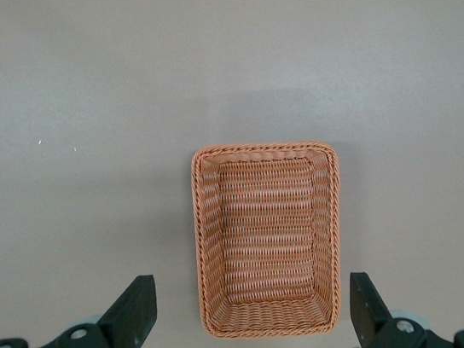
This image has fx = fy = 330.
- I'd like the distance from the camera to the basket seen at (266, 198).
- Approximately 601 millimeters
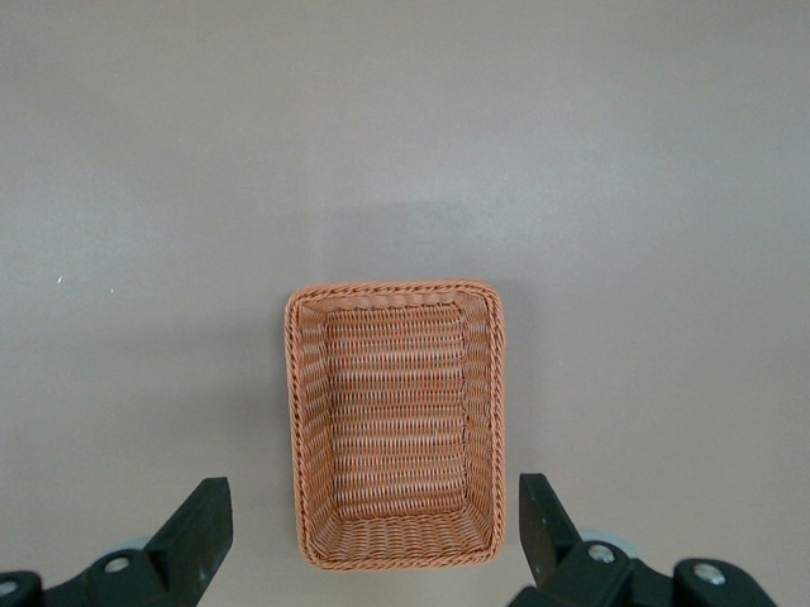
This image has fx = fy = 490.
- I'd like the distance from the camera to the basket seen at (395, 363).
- Approximately 601 millimeters
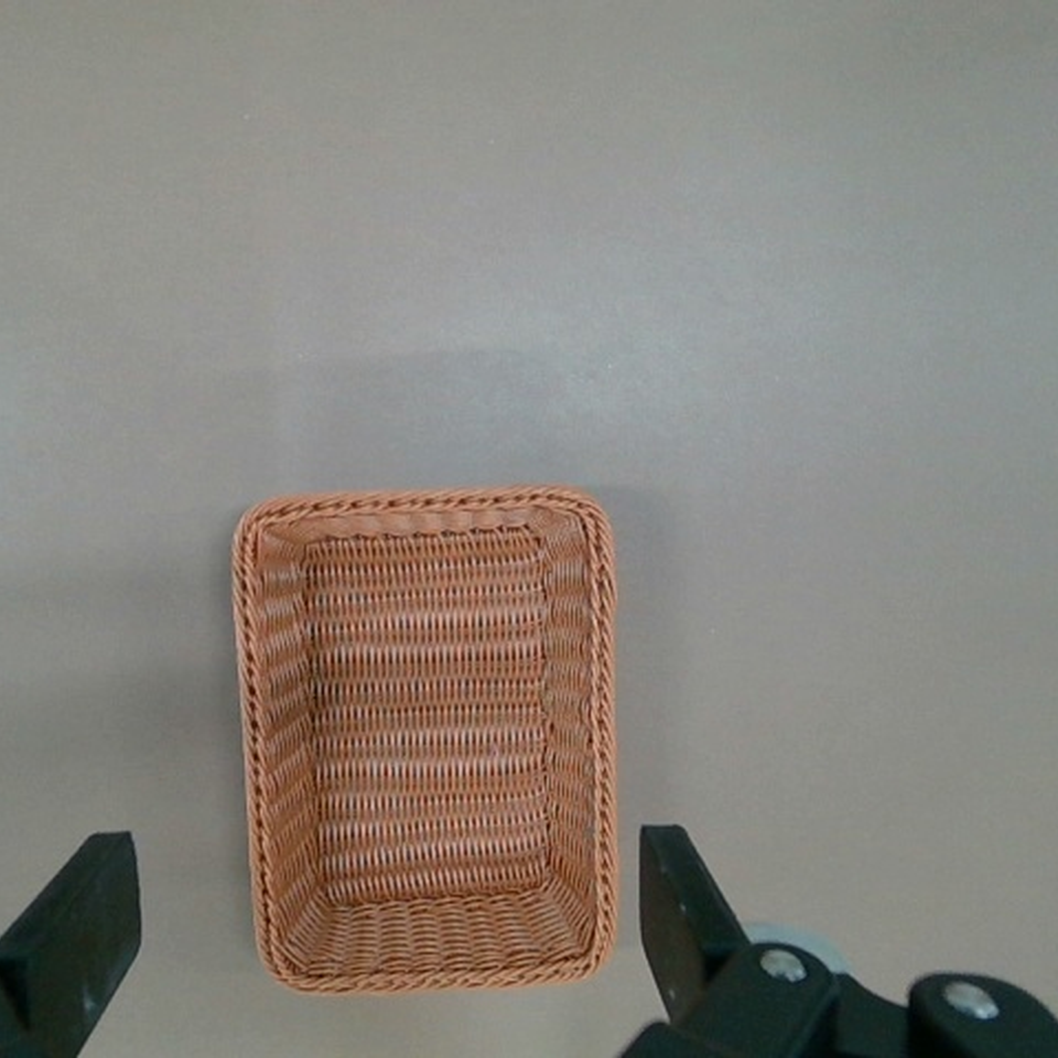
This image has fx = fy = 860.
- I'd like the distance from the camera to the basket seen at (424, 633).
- Approximately 601 millimeters
